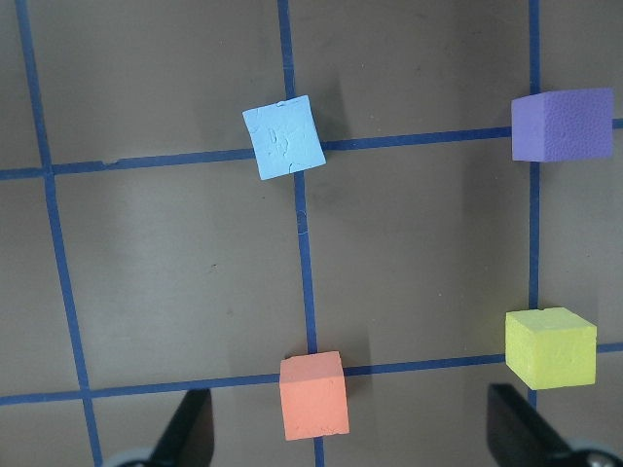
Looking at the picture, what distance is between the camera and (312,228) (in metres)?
0.461

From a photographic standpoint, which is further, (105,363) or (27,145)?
(105,363)

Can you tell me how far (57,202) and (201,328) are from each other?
0.624 feet

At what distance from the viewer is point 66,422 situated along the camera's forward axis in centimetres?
49.0

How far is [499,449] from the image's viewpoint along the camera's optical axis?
13.6 cm

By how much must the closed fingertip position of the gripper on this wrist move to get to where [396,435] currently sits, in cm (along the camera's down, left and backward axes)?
(16.6, -8.0, -34.2)

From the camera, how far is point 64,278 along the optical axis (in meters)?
0.463

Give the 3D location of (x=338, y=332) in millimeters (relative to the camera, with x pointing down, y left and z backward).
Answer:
(105, -26, -481)

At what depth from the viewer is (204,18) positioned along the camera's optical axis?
0.425m

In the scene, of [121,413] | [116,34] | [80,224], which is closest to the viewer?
[116,34]

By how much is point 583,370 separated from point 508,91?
0.908 ft

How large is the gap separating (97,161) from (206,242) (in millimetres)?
132

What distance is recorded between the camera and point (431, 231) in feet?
1.525

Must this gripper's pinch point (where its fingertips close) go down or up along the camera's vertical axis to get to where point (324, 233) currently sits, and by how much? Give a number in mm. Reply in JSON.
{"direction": "up", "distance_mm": 58}

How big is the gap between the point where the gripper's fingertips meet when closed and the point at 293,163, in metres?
0.262

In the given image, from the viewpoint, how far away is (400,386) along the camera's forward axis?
1.616 feet

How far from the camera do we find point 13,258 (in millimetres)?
458

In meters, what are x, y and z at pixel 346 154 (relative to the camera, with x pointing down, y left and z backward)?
(-0.079, -0.032, -0.450)

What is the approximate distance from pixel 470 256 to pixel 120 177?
0.364 meters

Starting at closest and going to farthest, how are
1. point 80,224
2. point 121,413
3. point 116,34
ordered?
1. point 116,34
2. point 80,224
3. point 121,413

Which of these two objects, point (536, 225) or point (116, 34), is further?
point (536, 225)

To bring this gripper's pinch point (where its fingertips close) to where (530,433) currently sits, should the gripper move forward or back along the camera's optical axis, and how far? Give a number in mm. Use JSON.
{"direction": "back", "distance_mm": 44}

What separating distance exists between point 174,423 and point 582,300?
48.4 centimetres

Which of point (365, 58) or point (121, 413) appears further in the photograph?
point (121, 413)

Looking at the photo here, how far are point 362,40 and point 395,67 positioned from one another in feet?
0.134

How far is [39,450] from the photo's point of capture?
1.624 ft

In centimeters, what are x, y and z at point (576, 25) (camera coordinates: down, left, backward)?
(-20.1, -25.4, -43.4)
